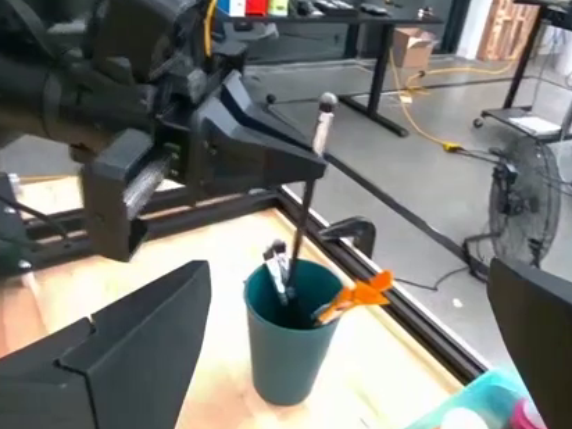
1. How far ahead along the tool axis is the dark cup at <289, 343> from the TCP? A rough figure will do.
~17 cm
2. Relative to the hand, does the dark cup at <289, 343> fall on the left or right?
Left
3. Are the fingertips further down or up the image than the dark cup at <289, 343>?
Up
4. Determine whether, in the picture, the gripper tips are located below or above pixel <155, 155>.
Below
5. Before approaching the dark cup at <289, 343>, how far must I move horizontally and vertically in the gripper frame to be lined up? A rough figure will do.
Left by 3 cm, then down by 16 cm
